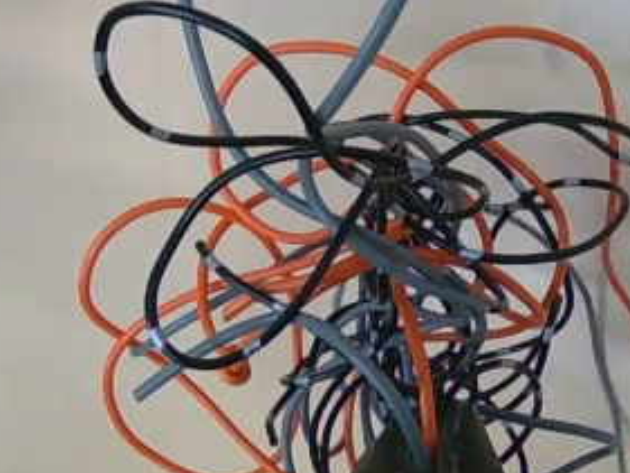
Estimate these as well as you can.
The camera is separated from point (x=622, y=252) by 0.214m.
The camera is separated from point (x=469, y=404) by 0.139m.
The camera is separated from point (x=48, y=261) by 0.366m.
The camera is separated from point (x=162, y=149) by 0.311m.
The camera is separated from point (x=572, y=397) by 0.231m.
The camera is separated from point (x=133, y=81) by 0.312m.
